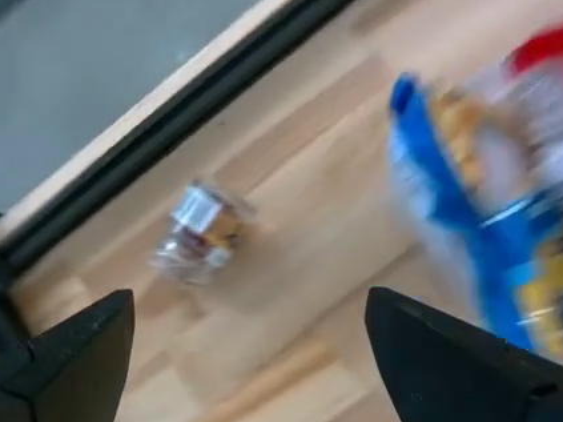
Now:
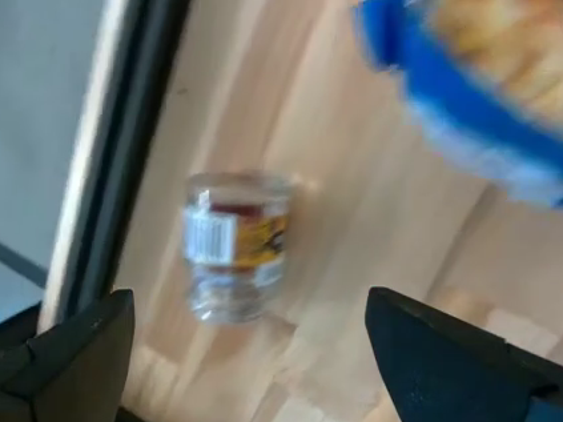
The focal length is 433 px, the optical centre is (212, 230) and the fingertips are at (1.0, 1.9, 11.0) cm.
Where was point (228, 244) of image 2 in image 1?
[207, 220]
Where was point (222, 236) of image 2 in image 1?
[206, 213]
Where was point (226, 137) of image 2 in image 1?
[235, 165]
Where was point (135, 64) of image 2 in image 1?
[202, 93]
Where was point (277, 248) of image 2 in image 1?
[232, 245]
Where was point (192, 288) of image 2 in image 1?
[163, 239]
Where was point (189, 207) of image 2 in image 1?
[192, 186]
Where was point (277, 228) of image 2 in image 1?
[240, 231]
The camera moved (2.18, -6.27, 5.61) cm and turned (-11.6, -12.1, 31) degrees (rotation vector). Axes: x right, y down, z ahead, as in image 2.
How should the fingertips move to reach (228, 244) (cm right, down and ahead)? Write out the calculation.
Match in image 1: (207, 220)
Lens distortion: small
With the camera's turn undone = (207, 220) rotated by (11.6, 12.1, -31) degrees = (268, 113)
Parallax in y = 113 - 244 = -131 px
Pixels from centre = 113 - 230 = -117 px
Depth = (focal length * move down - pixels from centre * move ahead) / parallax = (433 * (-6.27) - (-117) * 5.61) / (-131) = (-2714.91 - (-656.37)) / (-131) = -2058.54 / (-131) = 15.7 cm
Right of the camera = (x - centre x) * depth / focal length = (228 - 212) * 15.7 / 433 = 0.6 cm
Down from the camera = (y - centre y) * depth / focal length = (244 - 230) * 15.7 / 433 = 0.5 cm
From the fingertips = (right, down, depth) - fingertips = (0.6, 0.5, 15.7) - (1.0, 1.9, 11.0) = (-0.4, -1.4, 4.7) cm
Between the fingers? no
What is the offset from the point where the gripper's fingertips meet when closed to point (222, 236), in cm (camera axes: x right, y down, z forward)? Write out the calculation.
Match in image 1: (206, 213)
Lens distortion: small
With the camera's turn undone = (206, 213) rotated by (11.6, 12.1, -31) degrees = (263, 107)
Parallax in y = 107 - 236 = -129 px
Pixels from centre = 107 - 230 = -123 px
Depth = (focal length * move down - pixels from centre * move ahead) / parallax = (433 * (-6.27) - (-123) * 5.61) / (-129) = (-2714.91 - (-690.03)) / (-129) = -2024.88 / (-129) = 15.7 cm
Right of the camera = (x - centre x) * depth / focal length = (222 - 212) * 15.7 / 433 = 0.4 cm
Down from the camera = (y - centre y) * depth / focal length = (236 - 230) * 15.7 / 433 = 0.2 cm
From the fingertips = (right, down, depth) - fingertips = (0.4, 0.2, 15.7) - (1.0, 1.9, 11.0) = (-0.6, -1.7, 4.7) cm
Between the fingers? no
